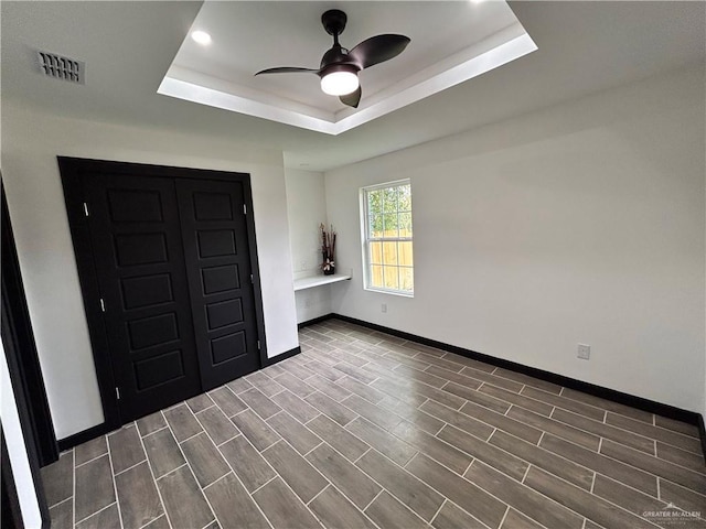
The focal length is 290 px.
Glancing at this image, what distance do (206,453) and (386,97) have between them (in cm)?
310

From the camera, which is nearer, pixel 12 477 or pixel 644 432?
pixel 12 477

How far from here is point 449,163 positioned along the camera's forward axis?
315cm

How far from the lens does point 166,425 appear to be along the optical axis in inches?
93.4

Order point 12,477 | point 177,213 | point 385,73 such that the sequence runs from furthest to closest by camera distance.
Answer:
point 177,213, point 385,73, point 12,477

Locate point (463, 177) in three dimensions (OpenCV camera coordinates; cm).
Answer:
(118, -93, 306)

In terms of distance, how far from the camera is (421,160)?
339 cm

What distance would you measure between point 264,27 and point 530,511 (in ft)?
10.0

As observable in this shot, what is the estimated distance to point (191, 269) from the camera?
2707 mm

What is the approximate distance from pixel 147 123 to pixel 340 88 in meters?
1.73

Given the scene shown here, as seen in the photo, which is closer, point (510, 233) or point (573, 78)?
point (573, 78)

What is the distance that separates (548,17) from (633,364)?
2.52 m

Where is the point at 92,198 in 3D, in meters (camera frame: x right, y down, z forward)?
(-2.02, -0.51, 2.21)

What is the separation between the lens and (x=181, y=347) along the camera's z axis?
8.83 ft

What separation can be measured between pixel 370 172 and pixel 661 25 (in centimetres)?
287

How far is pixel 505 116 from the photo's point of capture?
8.55 ft

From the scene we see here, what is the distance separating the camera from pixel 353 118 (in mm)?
2684

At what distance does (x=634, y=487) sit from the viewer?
1616 millimetres

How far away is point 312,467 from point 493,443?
1253mm

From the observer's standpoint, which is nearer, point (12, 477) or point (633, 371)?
point (12, 477)

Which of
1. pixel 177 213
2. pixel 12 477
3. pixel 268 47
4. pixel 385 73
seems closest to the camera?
pixel 12 477

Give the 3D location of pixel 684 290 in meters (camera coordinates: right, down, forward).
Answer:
(2.35, 0.18, 2.03)

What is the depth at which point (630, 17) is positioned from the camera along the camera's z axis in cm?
138
